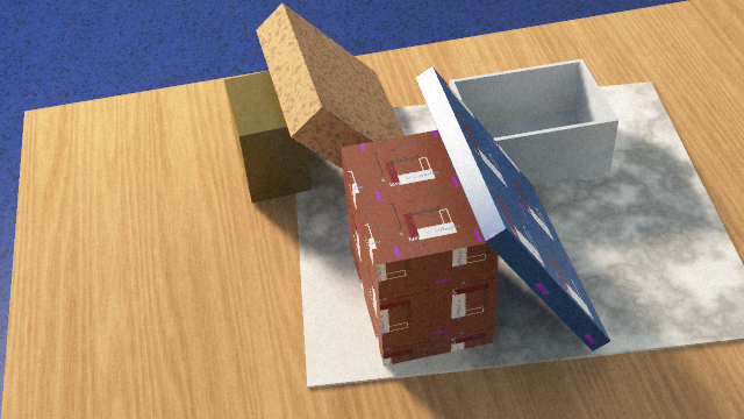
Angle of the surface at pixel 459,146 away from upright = 59 degrees
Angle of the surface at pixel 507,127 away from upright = 89 degrees
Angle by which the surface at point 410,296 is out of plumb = 0 degrees
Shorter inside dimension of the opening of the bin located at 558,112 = 80 mm
